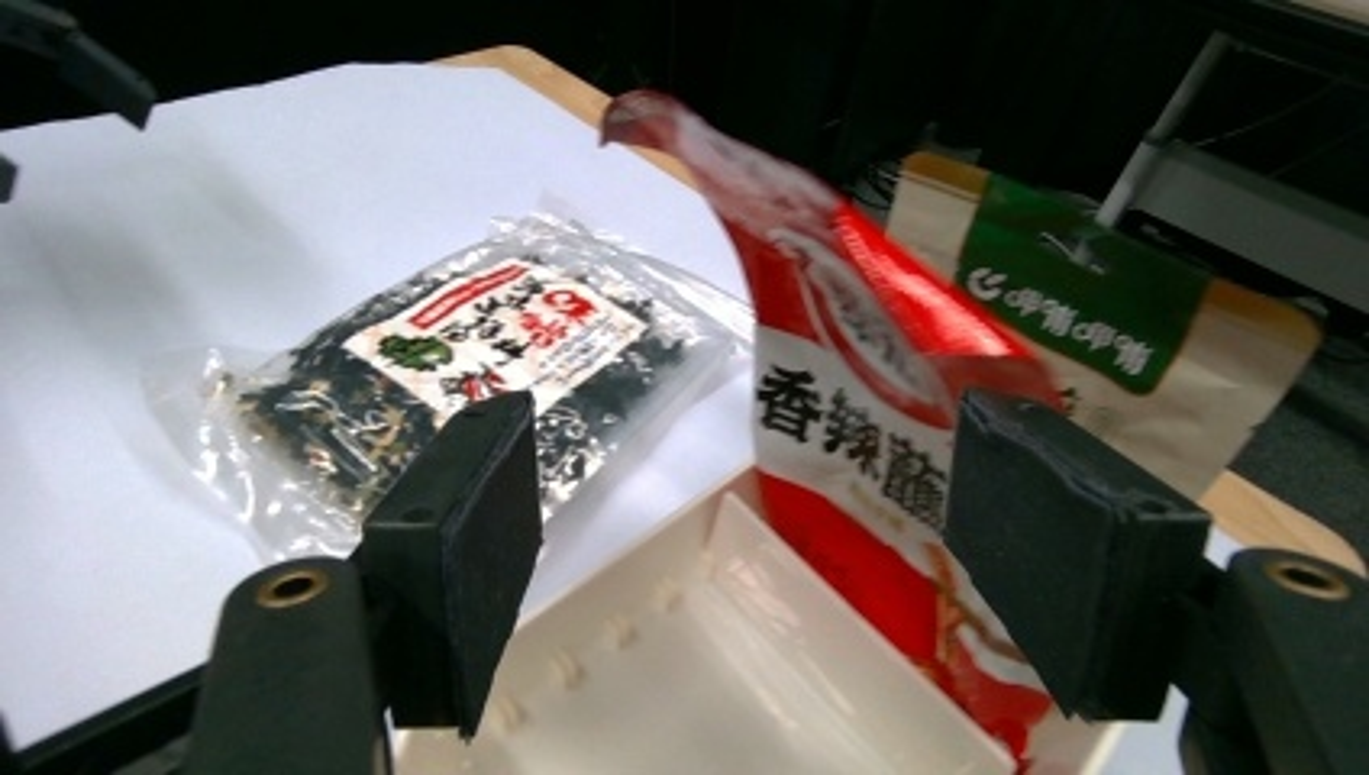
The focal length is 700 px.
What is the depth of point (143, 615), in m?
0.269
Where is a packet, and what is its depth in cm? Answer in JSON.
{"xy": [550, 314], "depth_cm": 37.7}
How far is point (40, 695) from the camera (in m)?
0.247
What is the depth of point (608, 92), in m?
1.659
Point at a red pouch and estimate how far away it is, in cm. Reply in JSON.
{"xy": [834, 440], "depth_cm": 24.3}
